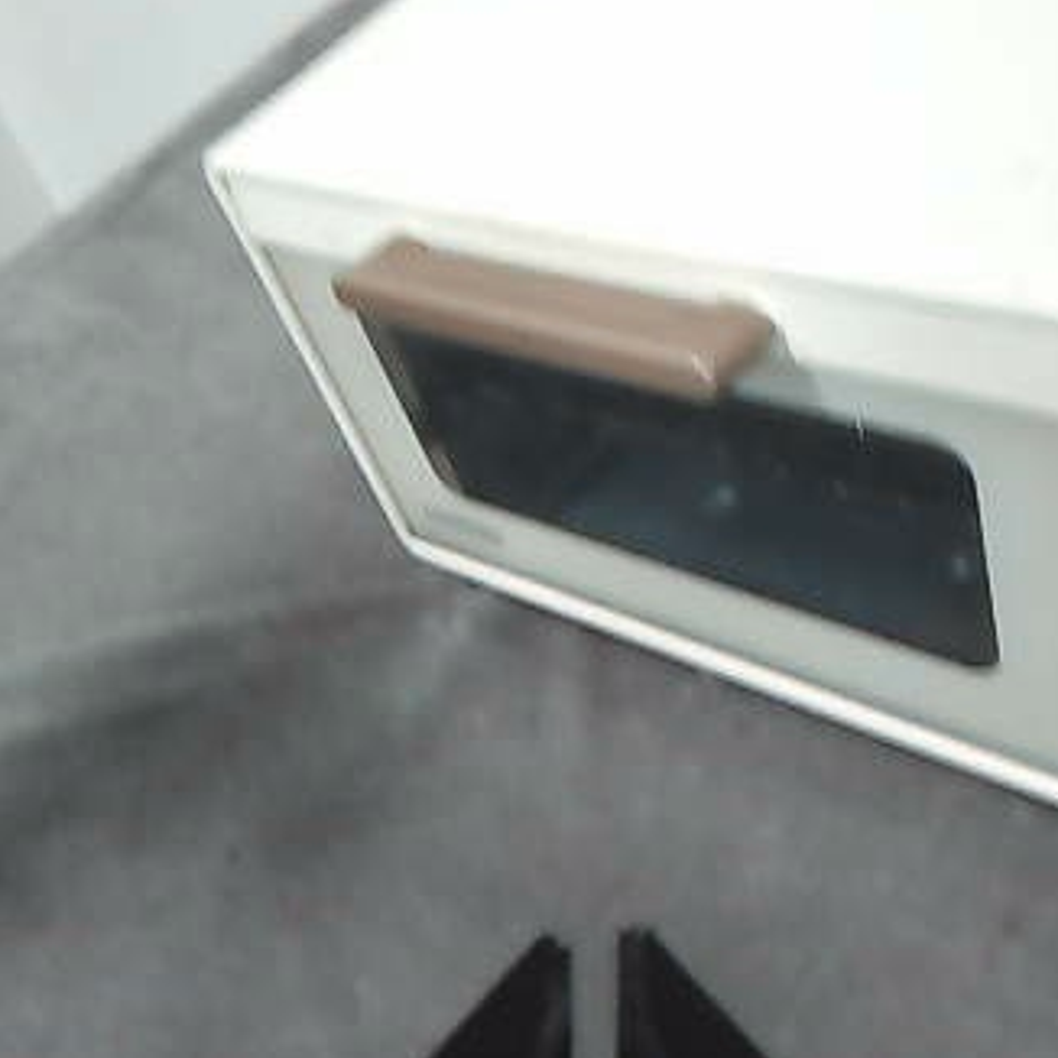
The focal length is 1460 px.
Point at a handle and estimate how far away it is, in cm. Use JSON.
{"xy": [666, 345], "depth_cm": 35.3}
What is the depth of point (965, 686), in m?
0.42
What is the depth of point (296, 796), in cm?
54.7
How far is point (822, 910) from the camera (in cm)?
45.4
